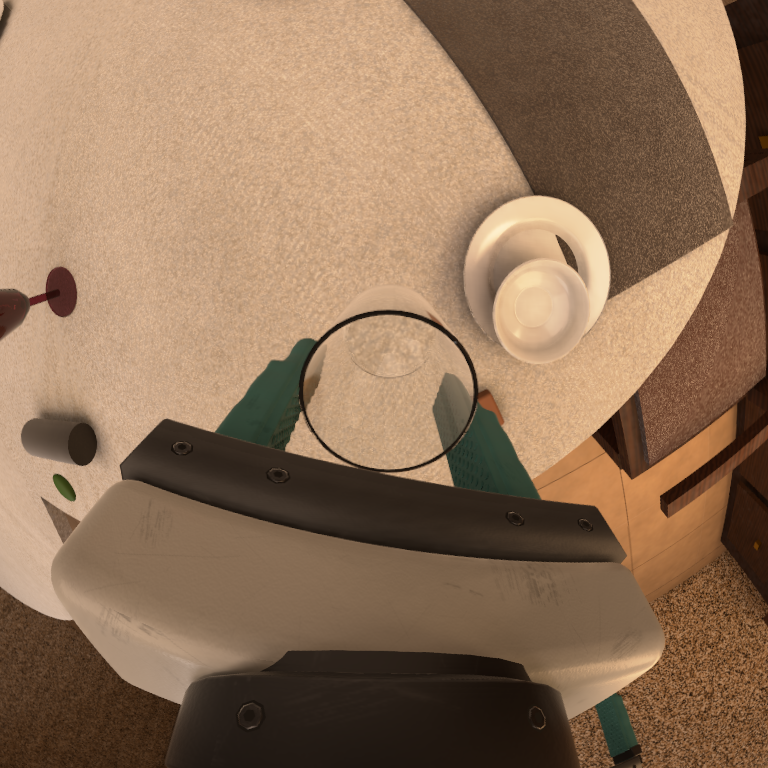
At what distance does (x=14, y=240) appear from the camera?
333mm

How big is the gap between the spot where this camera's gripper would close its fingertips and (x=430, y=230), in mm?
241

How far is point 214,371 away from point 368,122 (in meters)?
0.34

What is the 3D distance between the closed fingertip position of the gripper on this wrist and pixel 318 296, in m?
0.23

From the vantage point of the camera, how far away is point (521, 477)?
0.352ft

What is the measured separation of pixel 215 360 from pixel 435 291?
0.28 metres

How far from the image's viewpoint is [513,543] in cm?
6.4

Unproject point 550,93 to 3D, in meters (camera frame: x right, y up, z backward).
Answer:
(0.185, 0.323, -0.282)

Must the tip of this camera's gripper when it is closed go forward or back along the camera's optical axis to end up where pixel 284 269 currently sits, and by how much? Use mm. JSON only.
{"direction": "forward", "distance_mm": 190}

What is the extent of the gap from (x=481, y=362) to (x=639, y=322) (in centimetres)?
23.0

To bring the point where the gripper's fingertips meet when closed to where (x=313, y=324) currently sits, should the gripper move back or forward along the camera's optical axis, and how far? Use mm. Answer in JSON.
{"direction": "forward", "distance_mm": 215}

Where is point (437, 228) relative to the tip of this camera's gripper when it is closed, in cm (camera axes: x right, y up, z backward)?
(5.9, 16.2, -17.2)

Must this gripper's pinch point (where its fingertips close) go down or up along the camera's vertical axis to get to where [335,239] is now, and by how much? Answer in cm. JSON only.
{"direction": "up", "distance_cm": 15.1}

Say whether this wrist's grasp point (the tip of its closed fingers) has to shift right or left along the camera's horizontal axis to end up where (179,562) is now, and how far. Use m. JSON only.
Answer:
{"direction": "left", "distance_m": 0.027}

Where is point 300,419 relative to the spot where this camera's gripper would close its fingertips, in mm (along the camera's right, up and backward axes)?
(-103, -48, -264)

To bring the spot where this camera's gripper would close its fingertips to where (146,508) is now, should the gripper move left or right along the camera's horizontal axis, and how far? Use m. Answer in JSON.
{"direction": "left", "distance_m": 0.036}

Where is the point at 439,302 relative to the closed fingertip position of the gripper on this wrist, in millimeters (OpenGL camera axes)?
(63, 87, -205)

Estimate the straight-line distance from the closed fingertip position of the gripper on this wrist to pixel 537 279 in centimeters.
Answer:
25.1

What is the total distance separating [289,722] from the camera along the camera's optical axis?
0.079 ft

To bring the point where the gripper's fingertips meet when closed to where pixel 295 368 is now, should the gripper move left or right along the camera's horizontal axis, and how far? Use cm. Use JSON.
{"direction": "left", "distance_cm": 3.2}
